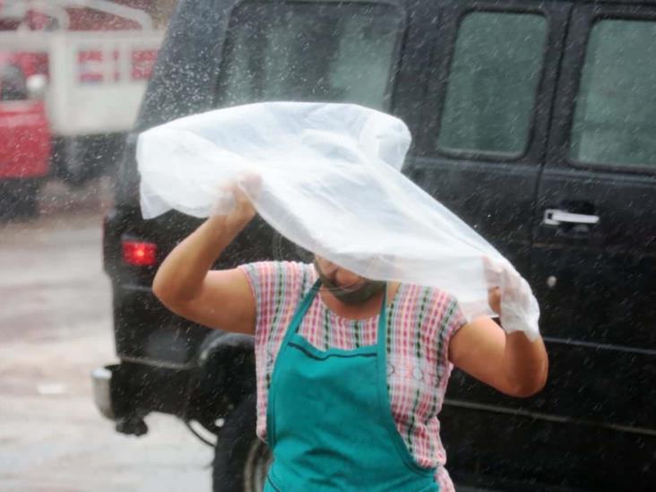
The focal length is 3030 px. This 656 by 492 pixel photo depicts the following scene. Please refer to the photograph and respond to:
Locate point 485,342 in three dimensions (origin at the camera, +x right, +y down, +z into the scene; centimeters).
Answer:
(32, 20, 614)

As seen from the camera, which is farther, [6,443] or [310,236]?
[6,443]

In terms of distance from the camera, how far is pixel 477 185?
10117 mm

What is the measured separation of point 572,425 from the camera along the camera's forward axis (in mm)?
9969

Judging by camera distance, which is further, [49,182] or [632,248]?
[49,182]

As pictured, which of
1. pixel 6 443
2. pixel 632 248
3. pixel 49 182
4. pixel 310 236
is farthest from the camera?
pixel 49 182

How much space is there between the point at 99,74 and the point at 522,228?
24010mm

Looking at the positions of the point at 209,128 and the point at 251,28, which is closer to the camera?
the point at 209,128

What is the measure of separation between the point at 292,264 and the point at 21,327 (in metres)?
13.0

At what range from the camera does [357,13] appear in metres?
10.5

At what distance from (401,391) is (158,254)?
4.87m

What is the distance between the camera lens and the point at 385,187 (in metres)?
6.02

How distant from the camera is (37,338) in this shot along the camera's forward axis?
18719 millimetres

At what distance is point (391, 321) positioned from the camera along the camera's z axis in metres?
6.14

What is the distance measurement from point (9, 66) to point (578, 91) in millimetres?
21369

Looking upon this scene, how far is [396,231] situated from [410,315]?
22cm

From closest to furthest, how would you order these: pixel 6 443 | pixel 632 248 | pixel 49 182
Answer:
pixel 632 248, pixel 6 443, pixel 49 182

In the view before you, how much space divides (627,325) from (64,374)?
7489 mm

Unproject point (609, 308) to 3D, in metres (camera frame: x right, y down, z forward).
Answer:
(0.91, 0.20, 9.79)

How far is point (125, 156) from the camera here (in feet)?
36.0

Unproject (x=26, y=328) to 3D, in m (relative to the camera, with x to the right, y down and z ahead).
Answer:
(-1.92, 0.52, 19.27)

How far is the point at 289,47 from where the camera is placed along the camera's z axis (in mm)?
10648

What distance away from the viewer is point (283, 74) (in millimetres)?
10641
